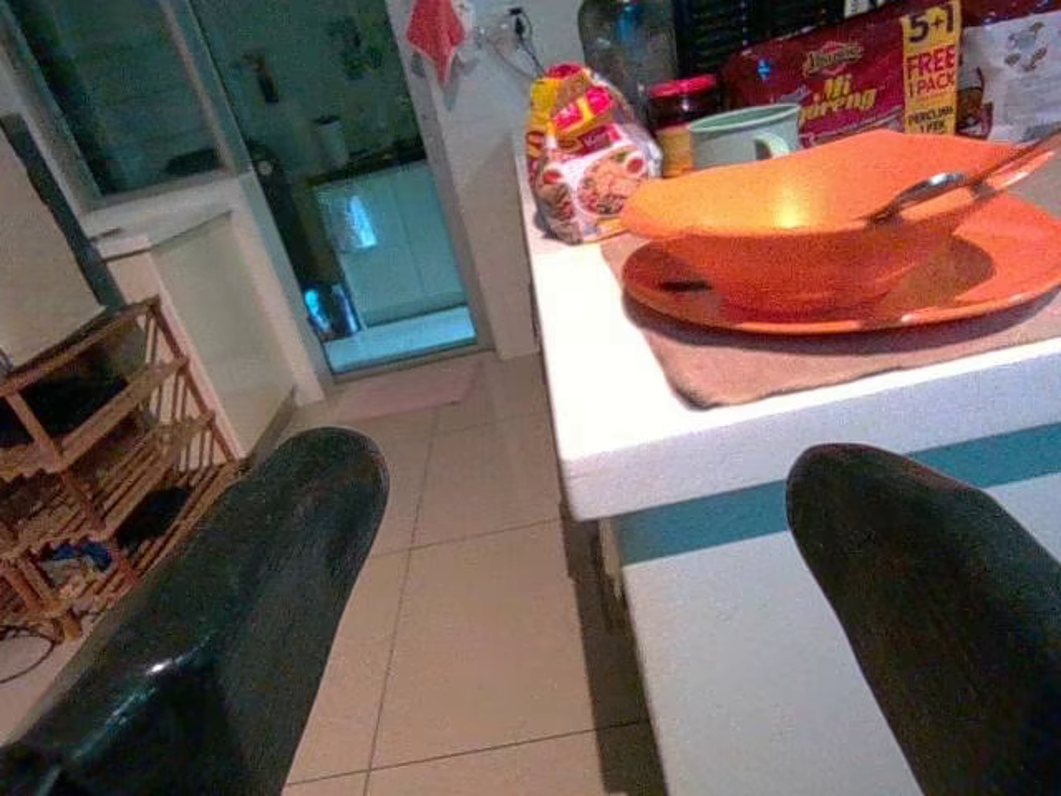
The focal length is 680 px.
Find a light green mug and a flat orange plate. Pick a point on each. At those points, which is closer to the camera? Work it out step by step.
Light green mug: at (745, 131), depth ≈ 46.9 cm
Flat orange plate: at (978, 272), depth ≈ 32.6 cm
Compare the depths: 32.6 < 46.9
Closer to the camera: flat orange plate
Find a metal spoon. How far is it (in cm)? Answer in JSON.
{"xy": [945, 181], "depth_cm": 25.8}
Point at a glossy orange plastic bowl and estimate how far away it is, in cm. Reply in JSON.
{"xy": [794, 209], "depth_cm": 40.5}
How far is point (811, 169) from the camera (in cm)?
40.9
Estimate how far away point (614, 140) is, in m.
0.568
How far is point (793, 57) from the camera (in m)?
0.544
